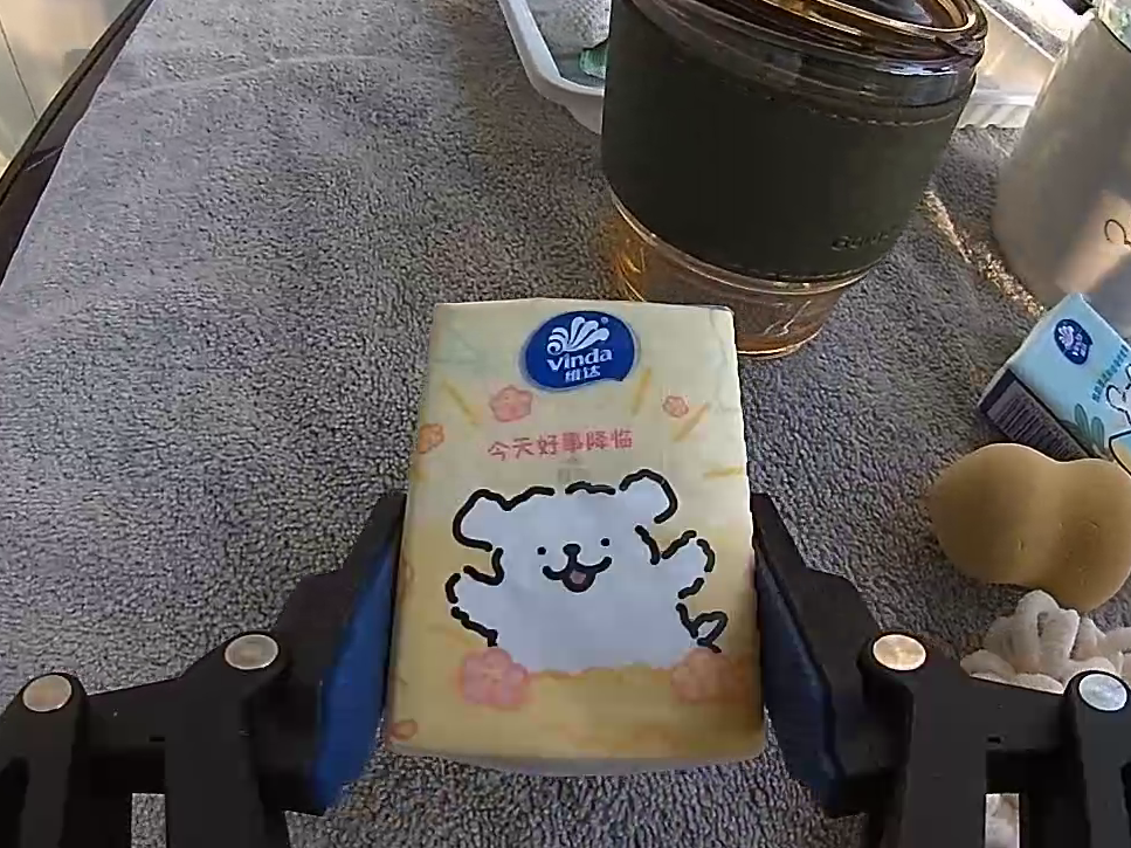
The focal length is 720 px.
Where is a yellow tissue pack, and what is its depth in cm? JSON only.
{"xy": [573, 592], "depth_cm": 9.5}
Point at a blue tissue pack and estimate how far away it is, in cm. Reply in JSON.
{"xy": [1074, 391], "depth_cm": 16.5}
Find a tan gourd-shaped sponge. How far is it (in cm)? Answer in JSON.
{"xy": [1028, 518], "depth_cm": 13.8}
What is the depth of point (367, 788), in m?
0.123
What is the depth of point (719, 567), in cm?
9.7
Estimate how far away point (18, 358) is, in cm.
18.2
